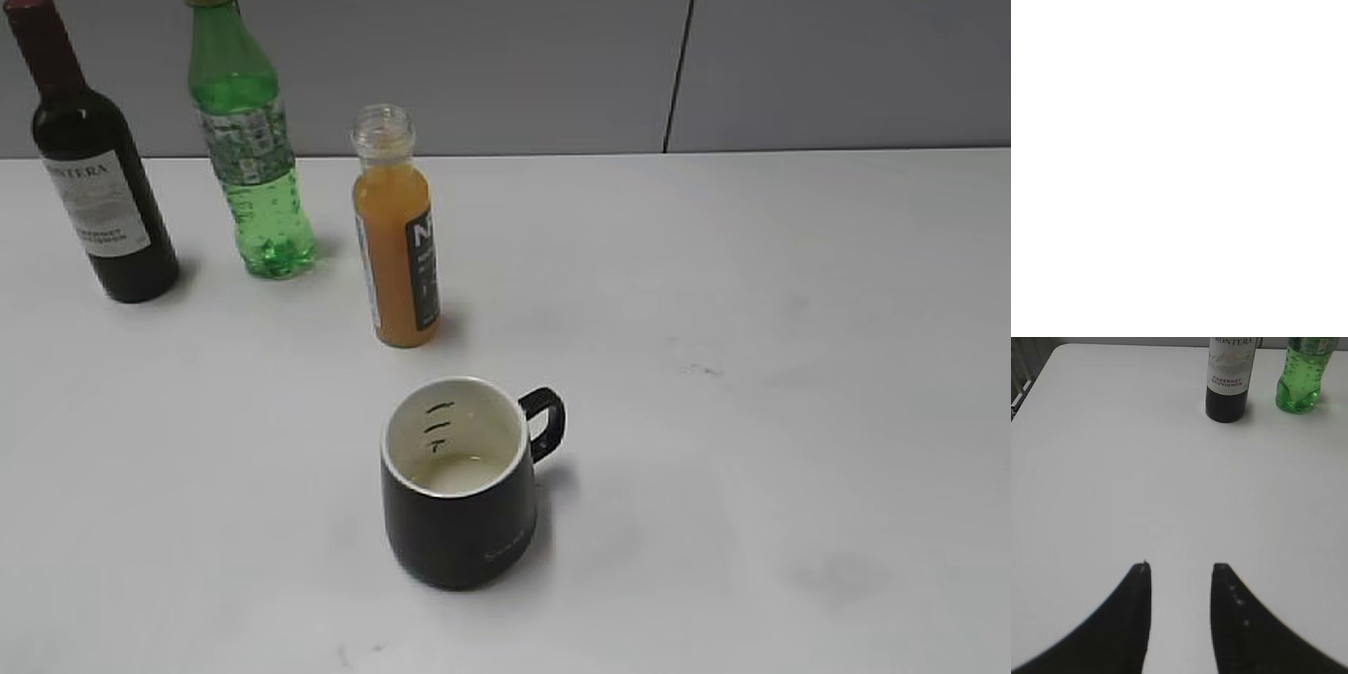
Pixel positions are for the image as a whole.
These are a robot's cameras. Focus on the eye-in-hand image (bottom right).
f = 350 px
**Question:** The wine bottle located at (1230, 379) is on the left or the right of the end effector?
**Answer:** right

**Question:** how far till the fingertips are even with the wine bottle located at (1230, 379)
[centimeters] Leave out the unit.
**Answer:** 42.3

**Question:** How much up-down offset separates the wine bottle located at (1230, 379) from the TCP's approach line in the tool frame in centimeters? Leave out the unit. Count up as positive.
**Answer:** 5.5

